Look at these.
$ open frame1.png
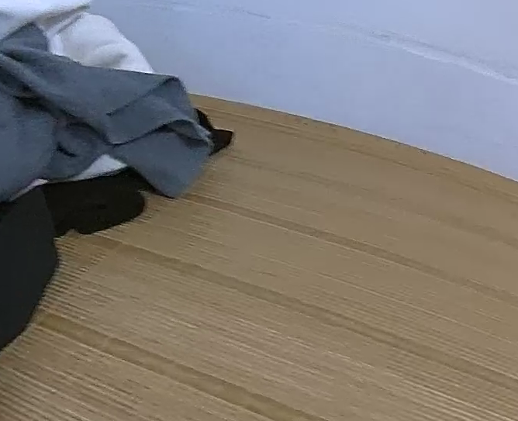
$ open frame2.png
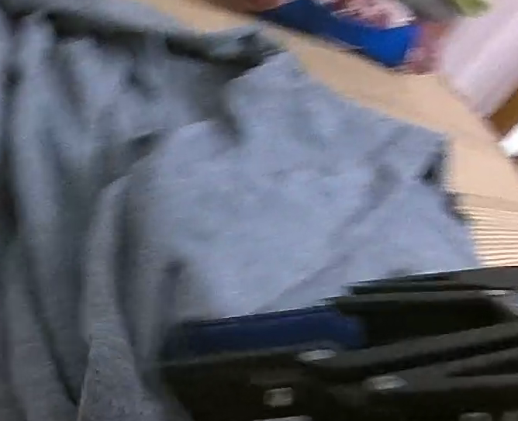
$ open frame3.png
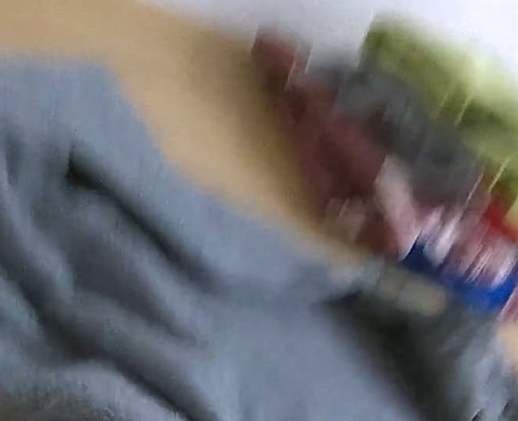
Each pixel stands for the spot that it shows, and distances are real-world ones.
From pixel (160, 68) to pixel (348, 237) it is 26.4 centimeters.
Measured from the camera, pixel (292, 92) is 68.2 centimeters away.
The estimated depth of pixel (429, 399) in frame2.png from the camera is 11.9 centimeters.
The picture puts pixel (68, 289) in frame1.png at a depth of 51.7 centimeters.
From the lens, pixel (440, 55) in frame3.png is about 60.5 centimeters away.
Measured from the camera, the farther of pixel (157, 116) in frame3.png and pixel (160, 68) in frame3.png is pixel (160, 68) in frame3.png.
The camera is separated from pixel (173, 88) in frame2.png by 37.4 centimeters.
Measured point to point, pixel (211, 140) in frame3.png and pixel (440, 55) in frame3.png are 27.3 centimeters apart.
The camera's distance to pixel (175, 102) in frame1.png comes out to 64.7 centimeters.
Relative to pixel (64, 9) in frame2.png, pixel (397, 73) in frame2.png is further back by 45.5 centimeters.
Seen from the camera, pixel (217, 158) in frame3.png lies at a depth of 53.5 centimeters.
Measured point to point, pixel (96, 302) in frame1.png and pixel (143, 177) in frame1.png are 19.3 centimeters apart.
